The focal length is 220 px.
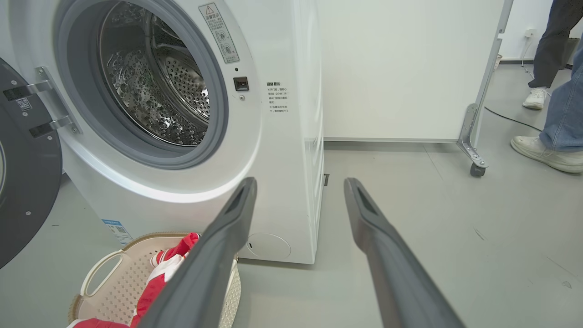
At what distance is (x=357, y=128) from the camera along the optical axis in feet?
3.179

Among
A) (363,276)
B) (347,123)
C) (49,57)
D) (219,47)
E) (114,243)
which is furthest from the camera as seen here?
(347,123)

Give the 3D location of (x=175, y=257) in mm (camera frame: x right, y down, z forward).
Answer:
(-233, 160, 451)

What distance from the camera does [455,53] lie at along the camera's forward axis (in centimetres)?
73.1

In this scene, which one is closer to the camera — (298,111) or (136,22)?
(298,111)

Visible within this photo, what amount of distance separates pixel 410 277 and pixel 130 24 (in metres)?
0.830

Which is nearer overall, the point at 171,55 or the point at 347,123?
the point at 171,55

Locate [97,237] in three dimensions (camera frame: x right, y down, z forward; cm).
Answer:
(-65.8, 20.0, 74.5)

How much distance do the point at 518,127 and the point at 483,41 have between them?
0.742 m

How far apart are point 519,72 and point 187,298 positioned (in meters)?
3.158

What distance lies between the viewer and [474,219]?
2.185 feet

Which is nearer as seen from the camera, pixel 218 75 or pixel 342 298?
pixel 218 75

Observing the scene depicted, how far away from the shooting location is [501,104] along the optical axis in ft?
4.527

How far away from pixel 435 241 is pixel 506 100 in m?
1.495

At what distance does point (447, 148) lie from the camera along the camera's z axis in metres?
1.021

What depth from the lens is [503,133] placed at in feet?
3.560

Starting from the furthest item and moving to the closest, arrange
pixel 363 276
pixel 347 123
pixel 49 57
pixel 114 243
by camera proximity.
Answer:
pixel 347 123, pixel 114 243, pixel 363 276, pixel 49 57

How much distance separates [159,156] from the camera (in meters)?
0.468

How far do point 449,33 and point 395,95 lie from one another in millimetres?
242

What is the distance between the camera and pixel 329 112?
95.2 centimetres

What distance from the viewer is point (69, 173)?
51.2 centimetres

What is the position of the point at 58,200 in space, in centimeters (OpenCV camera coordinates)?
(-102.0, 9.6, 94.9)

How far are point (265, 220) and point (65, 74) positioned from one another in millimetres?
462
